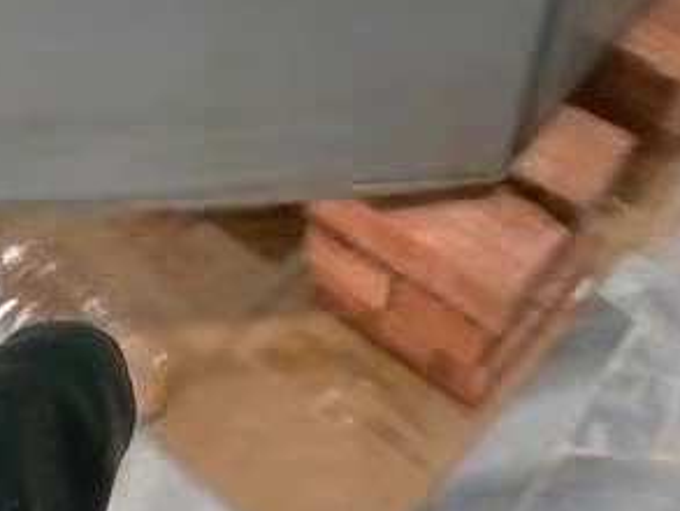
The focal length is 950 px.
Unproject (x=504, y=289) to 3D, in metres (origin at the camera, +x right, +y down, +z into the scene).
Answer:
(0.124, 0.026, 0.710)

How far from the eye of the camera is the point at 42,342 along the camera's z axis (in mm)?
90

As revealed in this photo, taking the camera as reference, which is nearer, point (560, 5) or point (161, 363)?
point (560, 5)

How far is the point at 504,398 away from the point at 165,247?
13.94 inches

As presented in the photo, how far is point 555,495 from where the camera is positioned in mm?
793

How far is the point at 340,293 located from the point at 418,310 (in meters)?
0.10

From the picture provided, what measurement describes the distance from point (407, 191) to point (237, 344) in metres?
0.24

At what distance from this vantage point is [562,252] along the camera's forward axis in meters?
0.79

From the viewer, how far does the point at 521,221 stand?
29.15 inches

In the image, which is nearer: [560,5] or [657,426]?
[560,5]

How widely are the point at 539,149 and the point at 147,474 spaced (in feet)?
1.38

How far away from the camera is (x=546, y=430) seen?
82.5cm

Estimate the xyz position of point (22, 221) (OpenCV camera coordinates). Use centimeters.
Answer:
(-31.5, -3.2, 94.7)

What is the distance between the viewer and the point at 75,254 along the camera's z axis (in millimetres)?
922

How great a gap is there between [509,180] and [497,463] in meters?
0.24

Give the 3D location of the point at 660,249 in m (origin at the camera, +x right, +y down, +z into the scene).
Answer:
(0.317, -0.005, 0.934)

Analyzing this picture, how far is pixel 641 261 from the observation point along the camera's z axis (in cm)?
92.6

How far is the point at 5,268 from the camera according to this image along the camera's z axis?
0.91 meters

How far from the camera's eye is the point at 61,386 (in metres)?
0.08

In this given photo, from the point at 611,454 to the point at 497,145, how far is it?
11.93 inches
